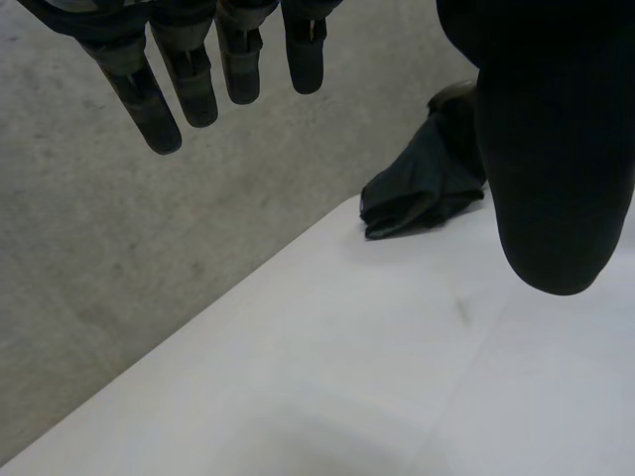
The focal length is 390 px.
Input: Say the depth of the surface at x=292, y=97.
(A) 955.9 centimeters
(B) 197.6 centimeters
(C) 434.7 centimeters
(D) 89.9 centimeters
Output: (D) 89.9 centimeters
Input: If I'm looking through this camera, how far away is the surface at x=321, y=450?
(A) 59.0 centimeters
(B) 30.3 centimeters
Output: (B) 30.3 centimeters
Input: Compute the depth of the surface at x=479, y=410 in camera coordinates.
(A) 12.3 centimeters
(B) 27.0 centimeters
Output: (B) 27.0 centimeters
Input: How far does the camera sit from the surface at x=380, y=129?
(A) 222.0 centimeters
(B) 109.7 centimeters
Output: (B) 109.7 centimeters
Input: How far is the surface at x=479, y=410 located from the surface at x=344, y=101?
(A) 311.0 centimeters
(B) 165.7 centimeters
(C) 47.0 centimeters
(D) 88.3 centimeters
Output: (D) 88.3 centimeters
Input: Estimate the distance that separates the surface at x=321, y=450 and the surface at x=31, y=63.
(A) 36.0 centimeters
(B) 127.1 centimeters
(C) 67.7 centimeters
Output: (C) 67.7 centimeters
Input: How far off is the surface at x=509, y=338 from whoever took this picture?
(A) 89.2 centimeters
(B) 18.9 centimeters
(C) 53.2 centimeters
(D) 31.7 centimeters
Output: (D) 31.7 centimeters
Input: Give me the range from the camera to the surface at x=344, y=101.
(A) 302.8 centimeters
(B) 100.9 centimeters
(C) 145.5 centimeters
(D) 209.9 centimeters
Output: (B) 100.9 centimeters
